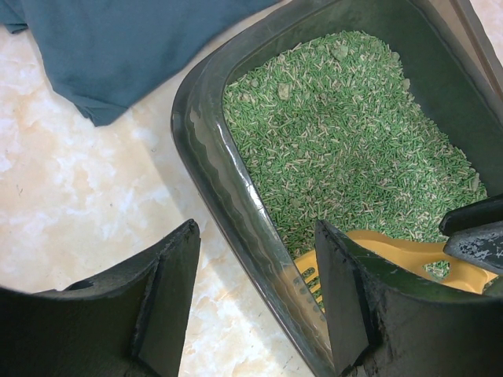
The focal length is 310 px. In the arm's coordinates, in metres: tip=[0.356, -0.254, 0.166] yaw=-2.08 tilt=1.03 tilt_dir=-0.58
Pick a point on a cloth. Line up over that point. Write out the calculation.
Cloth: at (108, 51)
Spot straight below the gripper: (248, 230)
Gap right in the image ≈ -0.120 m
Gap up in the image ≈ 0.155 m
Image right, in the arm's axes = (cos(yaw), sin(yaw)) = (cos(-2.08), sin(-2.08)) = (-0.487, -0.873)
Image up, in the arm's axes = (-sin(yaw), cos(yaw)) = (0.873, -0.487)
Move = gap right × image right + gap up × image up = -0.120 × (-0.487, -0.873) + 0.155 × (0.873, -0.487) = (0.194, 0.029) m
New position = tip + move = (0.356, -0.254) + (0.194, 0.029) = (0.550, -0.225) m
Distance to move = √(0.194² + 0.029²) = 0.196 m
Already lined up (within 0.02 m)? 0.196 ≥ 0.02, so no
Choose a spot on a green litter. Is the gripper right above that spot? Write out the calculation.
Green litter: at (338, 144)
Spot straight below the gripper: (248, 230)
Gap right in the image ≈ 0.089 m
Gap up in the image ≈ 0.081 m
Image right, in the arm's axes = (cos(yaw), sin(yaw)) = (cos(-2.08), sin(-2.08)) = (-0.487, -0.873)
Image up, in the arm's axes = (-sin(yaw), cos(yaw)) = (0.873, -0.487)
Move = gap right × image right + gap up × image up = 0.089 × (-0.487, -0.873) + 0.081 × (0.873, -0.487) = (0.027, -0.117) m
New position = tip + move = (0.356, -0.254) + (0.027, -0.117) = (0.383, -0.371) m
Distance to move = √(0.027² + (-0.117)²) = 0.120 m
Lined up (within 0.02 m)? 0.120 ≥ 0.02, so no
